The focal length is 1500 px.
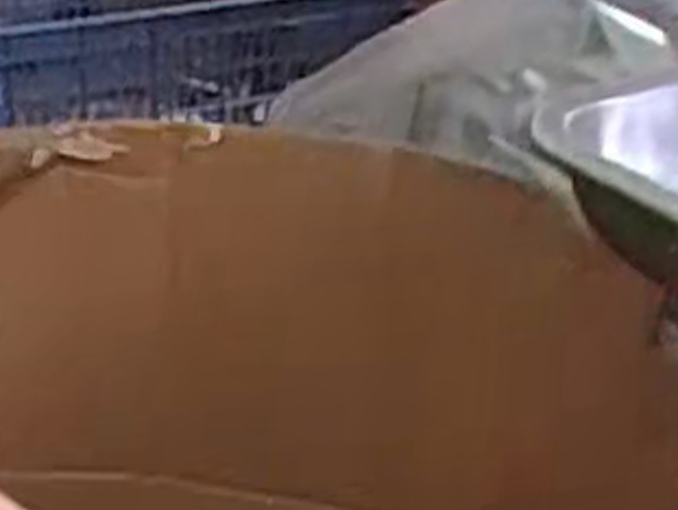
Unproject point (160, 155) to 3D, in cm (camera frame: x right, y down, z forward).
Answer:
(-11.1, -6.1, 93.3)

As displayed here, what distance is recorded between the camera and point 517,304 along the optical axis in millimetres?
1088

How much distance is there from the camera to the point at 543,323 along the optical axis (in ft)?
3.587

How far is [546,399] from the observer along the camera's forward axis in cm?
113.3

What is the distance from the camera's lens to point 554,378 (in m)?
1.118

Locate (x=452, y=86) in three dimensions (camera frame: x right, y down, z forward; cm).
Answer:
(14.0, -20.8, 187.1)

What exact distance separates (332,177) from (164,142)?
120 millimetres

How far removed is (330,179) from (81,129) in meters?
0.168

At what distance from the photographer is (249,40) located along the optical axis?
295.3cm

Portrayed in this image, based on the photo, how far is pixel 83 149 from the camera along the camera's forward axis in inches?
36.45

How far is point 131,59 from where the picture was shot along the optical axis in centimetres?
290.8

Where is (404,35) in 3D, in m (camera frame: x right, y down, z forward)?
(0.083, -0.279, 1.939)

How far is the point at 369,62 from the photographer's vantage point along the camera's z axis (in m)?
2.102

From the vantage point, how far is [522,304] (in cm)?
108.5
